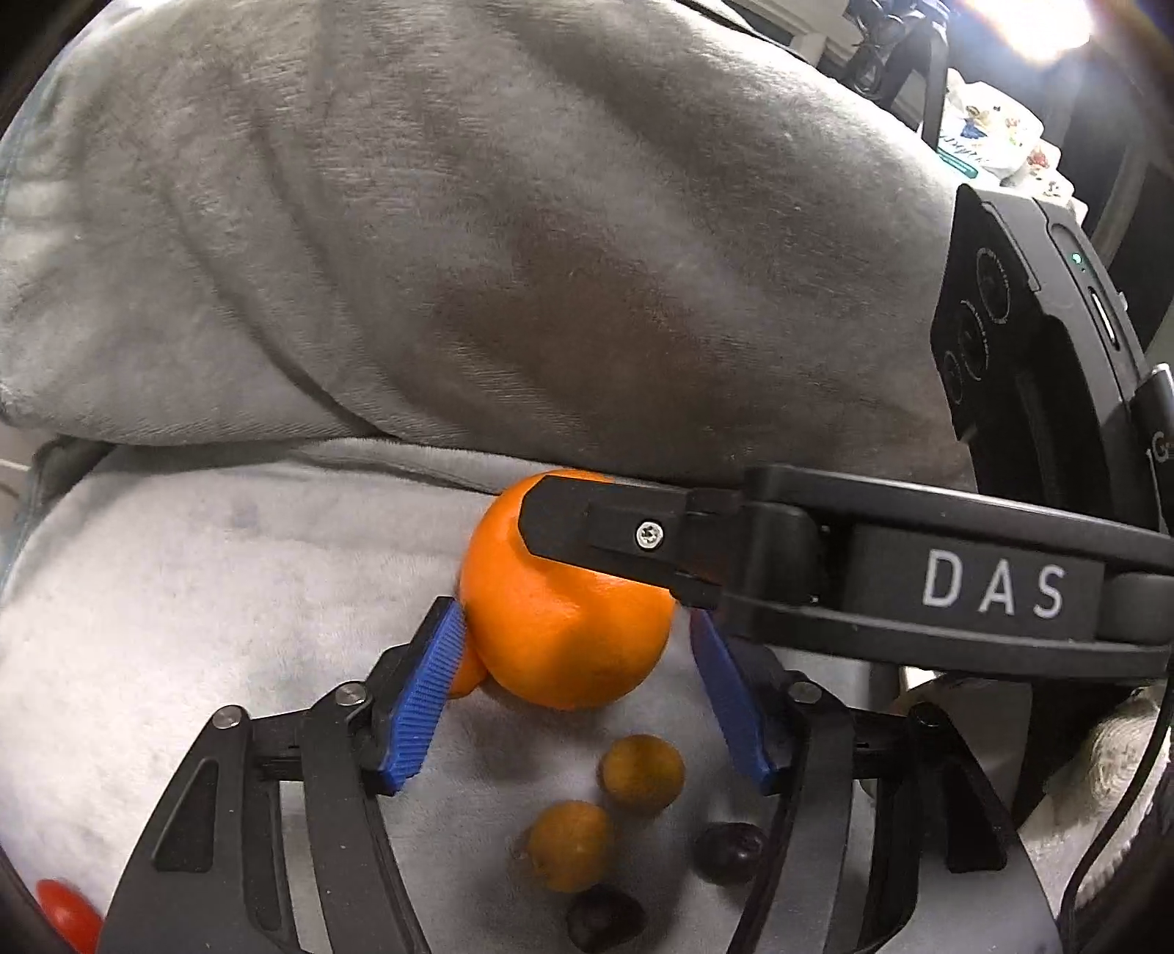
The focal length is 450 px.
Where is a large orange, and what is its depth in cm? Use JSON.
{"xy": [569, 637], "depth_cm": 10.6}
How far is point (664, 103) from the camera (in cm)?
8.0
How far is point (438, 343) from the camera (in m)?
0.14
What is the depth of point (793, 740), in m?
0.07
